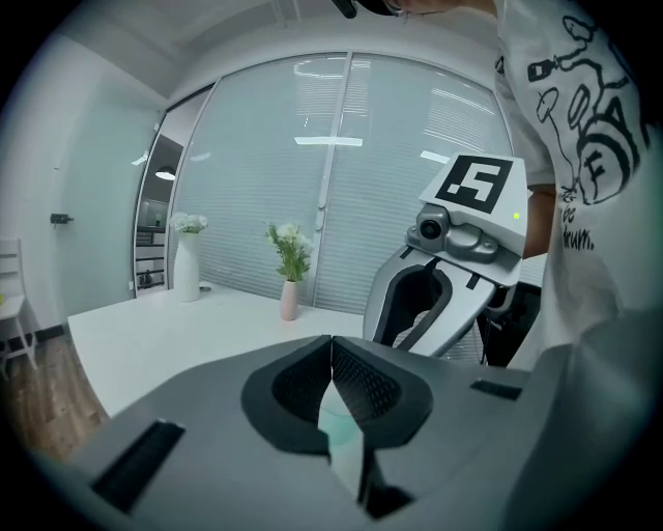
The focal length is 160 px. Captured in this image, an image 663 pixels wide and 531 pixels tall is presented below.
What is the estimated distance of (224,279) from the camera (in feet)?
2.425

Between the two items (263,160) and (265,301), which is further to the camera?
(263,160)

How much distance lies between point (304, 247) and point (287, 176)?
416 mm

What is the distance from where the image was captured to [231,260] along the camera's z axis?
728 mm

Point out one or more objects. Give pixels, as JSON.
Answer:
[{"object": "cup", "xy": [338, 427]}]

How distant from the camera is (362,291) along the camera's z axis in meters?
0.667

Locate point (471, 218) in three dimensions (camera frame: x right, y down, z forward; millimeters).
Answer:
(103, -33, 90)

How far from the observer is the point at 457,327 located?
0.264ft

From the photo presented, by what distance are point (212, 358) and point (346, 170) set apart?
0.794 meters

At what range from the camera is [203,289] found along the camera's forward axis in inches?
21.78

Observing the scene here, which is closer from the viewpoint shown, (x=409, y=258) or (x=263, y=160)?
(x=409, y=258)

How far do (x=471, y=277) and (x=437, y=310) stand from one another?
36mm

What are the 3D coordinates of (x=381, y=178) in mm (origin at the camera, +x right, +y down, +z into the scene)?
(224, -372, 625)

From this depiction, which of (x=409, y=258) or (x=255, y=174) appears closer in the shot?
(x=409, y=258)

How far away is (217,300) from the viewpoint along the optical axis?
505mm

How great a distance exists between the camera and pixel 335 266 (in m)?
0.674

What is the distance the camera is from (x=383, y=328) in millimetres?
114

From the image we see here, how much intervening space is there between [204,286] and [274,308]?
369 mm
